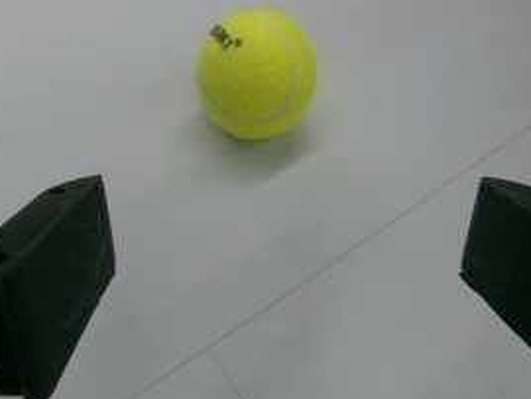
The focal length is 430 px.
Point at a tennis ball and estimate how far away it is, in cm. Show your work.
Location: (256, 56)
Endpoints: (197, 73), (315, 73)
Span in pixels = 315 - 197 = 118 px
Real span ≈ 6.0 cm
Depth = focal length · real span / span in pixels = 430 · 6.0 / 118 = 21.9 cm
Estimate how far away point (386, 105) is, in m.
0.277
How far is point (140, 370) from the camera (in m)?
0.179
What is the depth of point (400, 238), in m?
0.225
